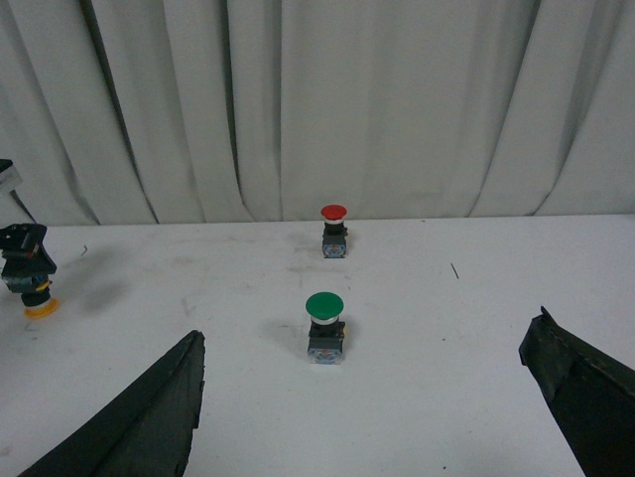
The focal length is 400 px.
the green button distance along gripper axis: 236 mm
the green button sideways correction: Left by 2 mm
